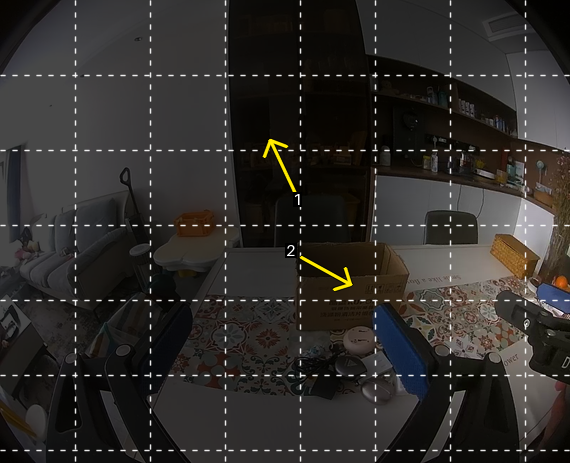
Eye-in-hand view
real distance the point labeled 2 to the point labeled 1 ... 111.8 cm
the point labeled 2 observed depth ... 39.9 cm
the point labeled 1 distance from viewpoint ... 124.6 cm
